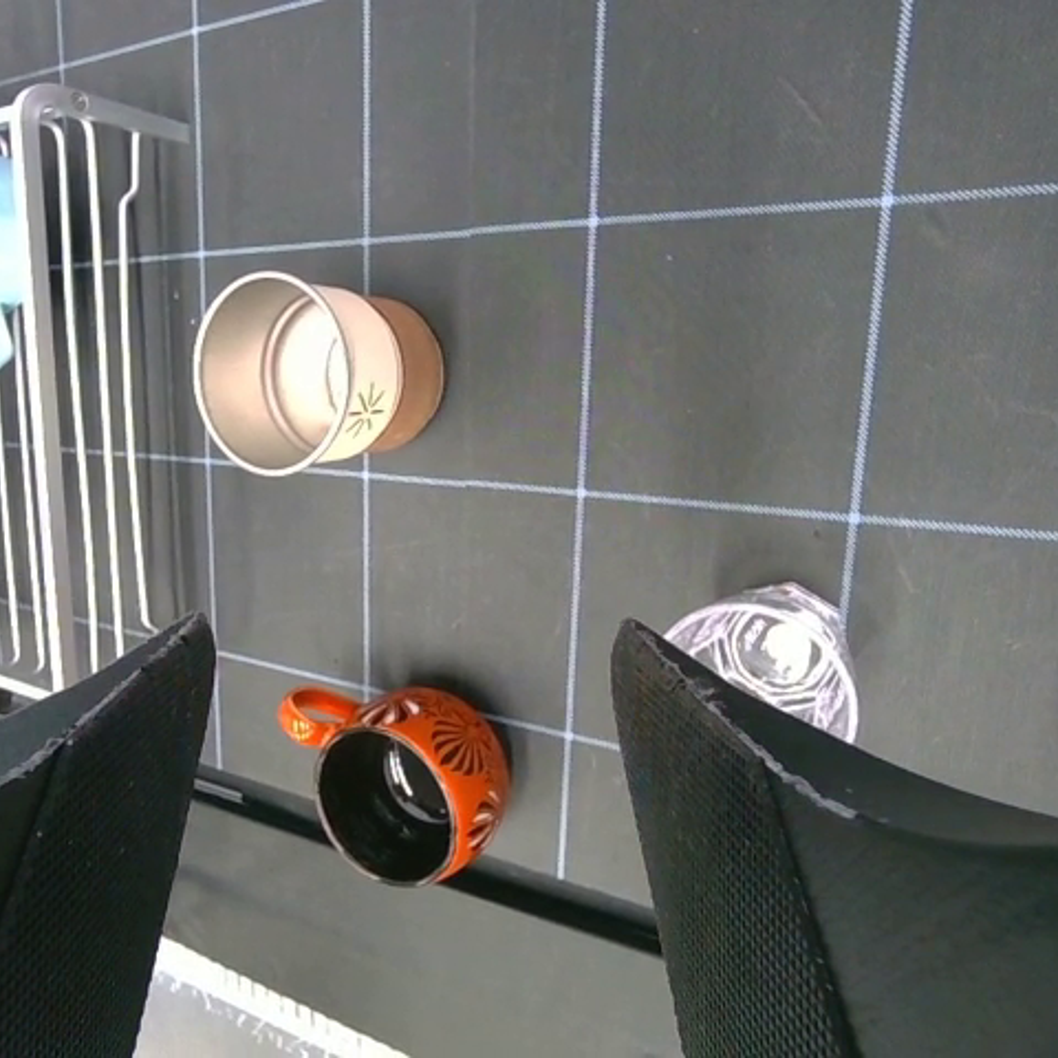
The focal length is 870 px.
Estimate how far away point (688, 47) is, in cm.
31.3
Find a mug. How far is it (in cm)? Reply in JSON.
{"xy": [391, 816], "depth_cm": 40.1}
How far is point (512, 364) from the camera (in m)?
0.37
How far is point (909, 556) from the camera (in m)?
0.30
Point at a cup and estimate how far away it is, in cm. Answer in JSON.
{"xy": [314, 373], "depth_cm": 39.8}
